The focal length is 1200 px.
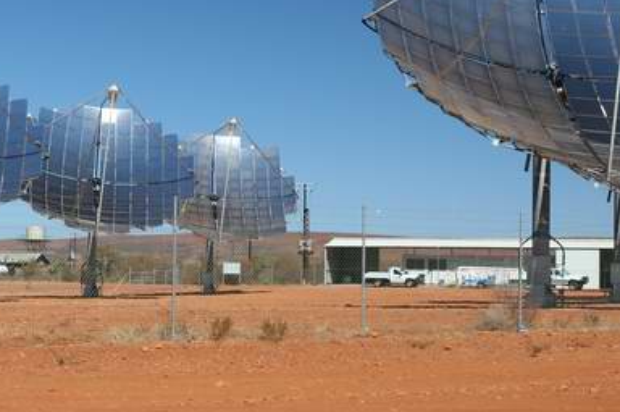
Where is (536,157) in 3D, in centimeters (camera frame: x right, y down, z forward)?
(668, -143, 3650)

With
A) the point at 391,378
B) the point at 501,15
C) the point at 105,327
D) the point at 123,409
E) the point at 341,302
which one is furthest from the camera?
the point at 341,302

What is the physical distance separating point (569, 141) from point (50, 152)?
78.4ft

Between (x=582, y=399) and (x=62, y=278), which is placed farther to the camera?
(x=62, y=278)

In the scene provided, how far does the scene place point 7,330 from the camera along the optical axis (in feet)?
82.3

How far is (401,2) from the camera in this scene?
104ft

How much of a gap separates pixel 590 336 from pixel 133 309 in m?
17.0

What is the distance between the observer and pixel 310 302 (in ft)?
148

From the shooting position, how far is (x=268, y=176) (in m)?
60.7

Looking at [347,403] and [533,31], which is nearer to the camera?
[347,403]

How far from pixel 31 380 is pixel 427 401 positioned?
18.0 feet

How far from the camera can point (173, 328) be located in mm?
21861

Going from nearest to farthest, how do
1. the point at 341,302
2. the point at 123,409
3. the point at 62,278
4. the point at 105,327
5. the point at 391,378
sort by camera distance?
the point at 123,409 < the point at 391,378 < the point at 105,327 < the point at 341,302 < the point at 62,278

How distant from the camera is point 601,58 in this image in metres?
31.4

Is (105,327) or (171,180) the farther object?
(171,180)

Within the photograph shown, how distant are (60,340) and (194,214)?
36698 mm

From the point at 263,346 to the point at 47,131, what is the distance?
30.5 meters

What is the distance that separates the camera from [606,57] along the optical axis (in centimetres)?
3139

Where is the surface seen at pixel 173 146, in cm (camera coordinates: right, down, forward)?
(-594, -260, 5202)

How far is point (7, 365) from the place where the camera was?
17643mm

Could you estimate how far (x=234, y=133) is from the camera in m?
61.3

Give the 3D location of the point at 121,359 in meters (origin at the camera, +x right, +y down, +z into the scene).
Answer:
(-2.98, 2.43, 18.82)

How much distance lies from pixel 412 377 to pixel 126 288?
45284 millimetres
